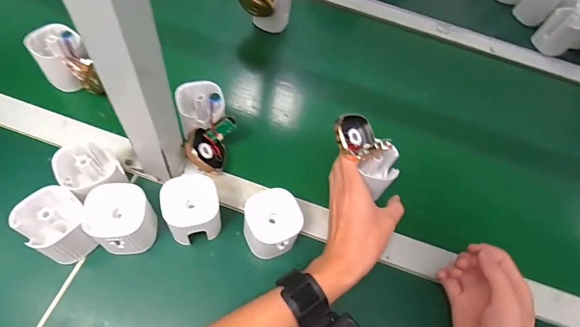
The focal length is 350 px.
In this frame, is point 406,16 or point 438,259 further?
point 406,16

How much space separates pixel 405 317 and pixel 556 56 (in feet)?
1.999

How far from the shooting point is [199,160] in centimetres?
40.5

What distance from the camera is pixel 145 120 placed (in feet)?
1.029

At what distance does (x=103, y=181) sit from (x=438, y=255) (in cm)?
38.7

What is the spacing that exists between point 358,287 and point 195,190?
0.224 meters

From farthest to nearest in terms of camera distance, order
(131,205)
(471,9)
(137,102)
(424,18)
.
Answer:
(471,9), (424,18), (131,205), (137,102)

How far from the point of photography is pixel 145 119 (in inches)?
12.33

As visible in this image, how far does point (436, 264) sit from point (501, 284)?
0.096 m

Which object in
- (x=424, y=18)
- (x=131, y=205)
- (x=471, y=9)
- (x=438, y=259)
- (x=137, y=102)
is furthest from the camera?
(x=471, y=9)

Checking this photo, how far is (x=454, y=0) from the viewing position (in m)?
0.765

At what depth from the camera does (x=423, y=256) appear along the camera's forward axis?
43.2cm

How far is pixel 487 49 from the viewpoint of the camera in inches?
25.34

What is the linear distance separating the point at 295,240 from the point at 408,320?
154 mm

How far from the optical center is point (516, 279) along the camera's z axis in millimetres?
346

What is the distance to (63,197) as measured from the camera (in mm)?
332

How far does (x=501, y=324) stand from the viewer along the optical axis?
0.319 metres

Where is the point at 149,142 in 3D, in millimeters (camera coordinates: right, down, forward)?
(-142, -21, 350)

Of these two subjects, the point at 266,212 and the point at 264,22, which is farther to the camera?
the point at 264,22

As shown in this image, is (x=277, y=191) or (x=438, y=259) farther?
(x=438, y=259)

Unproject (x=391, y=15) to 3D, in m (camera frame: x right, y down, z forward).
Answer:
(0.196, -0.286, 0.668)

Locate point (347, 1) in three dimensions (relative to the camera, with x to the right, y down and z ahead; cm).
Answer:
(11.1, -31.1, 66.5)
